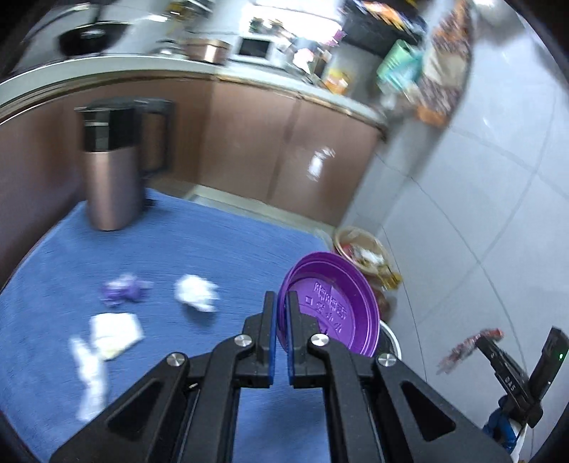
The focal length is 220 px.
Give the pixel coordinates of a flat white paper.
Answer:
(114, 329)

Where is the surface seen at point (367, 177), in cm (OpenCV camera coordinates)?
(45.3, -32.8, 105.5)

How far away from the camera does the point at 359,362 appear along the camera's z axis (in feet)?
0.222

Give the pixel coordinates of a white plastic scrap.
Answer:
(89, 370)

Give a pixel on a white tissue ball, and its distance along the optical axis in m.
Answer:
[196,289], 0.275 m

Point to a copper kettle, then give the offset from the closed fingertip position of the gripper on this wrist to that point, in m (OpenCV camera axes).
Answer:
[110,164], offset (-0.291, -0.164, 0.140)

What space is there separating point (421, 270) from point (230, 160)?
42.33 inches

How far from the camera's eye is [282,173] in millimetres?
1153

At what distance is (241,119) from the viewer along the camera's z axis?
991mm

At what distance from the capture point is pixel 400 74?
0.585 m

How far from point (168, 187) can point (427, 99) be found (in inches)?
46.14

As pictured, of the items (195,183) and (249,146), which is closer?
(249,146)

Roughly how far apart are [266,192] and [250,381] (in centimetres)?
122.1

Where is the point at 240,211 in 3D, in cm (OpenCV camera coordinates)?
(-24.5, -17.0, 129.5)

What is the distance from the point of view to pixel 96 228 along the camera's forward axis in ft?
1.056

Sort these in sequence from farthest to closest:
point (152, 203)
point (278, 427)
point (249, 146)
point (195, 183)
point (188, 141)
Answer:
point (195, 183) > point (249, 146) > point (188, 141) > point (152, 203) > point (278, 427)

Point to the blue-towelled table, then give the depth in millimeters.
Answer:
[221,242], 407 millimeters

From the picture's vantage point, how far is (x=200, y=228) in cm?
41.9

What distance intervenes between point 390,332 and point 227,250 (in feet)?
1.824

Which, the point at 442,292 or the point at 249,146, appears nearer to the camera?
the point at 442,292

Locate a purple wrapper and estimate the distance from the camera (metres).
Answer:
[123, 289], 0.244 metres

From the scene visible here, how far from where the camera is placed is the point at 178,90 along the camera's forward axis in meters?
0.640

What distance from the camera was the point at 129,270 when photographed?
11.53 inches
